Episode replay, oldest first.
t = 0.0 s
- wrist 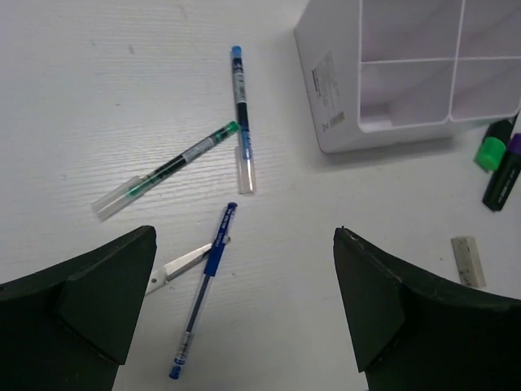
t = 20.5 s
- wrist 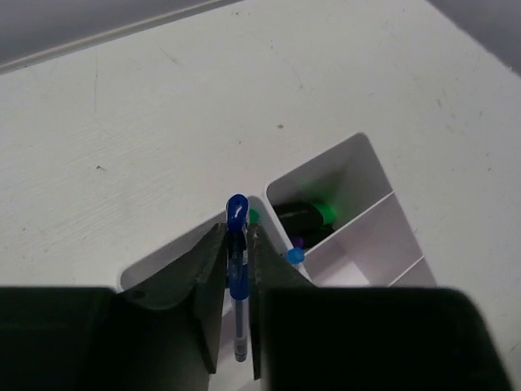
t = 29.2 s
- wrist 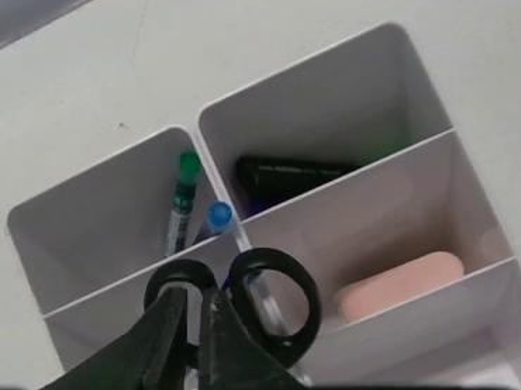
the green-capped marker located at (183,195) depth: 25.7 centimeters
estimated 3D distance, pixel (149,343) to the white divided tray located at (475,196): 17.5 centimeters
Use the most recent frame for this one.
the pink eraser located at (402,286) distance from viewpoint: 27.5 centimeters
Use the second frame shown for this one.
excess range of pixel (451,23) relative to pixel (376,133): 13.3 centimeters
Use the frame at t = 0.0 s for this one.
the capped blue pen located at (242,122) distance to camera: 29.5 centimeters
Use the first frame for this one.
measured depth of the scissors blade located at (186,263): 26.9 centimeters
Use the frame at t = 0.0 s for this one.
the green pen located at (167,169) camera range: 27.4 centimeters
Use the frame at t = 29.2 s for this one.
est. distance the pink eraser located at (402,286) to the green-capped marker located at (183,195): 11.5 centimeters
